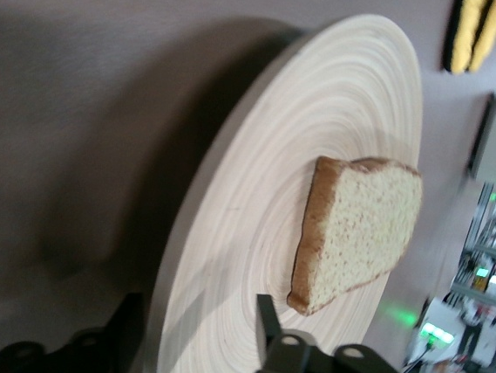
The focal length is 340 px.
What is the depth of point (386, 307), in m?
0.624
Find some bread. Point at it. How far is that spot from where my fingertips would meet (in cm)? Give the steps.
Where the fingertips would meet: at (198, 323), depth ≈ 16.4 cm
Bread: at (363, 205), depth ≈ 25.4 cm
Ahead = object depth - fingertip depth = 25.4 - 16.4 = 9.0 cm
Right of the fingertips ≈ 11.8 cm
Down from the fingertips ≈ -5.5 cm
Distance = √(ahead² + right² + down²) = √(9.0² + 11.8² + (-5.5)²) = 15.8 cm
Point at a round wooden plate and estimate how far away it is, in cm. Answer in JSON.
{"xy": [340, 96], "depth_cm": 20.6}
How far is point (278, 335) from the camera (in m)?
0.119
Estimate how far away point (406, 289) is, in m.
0.727
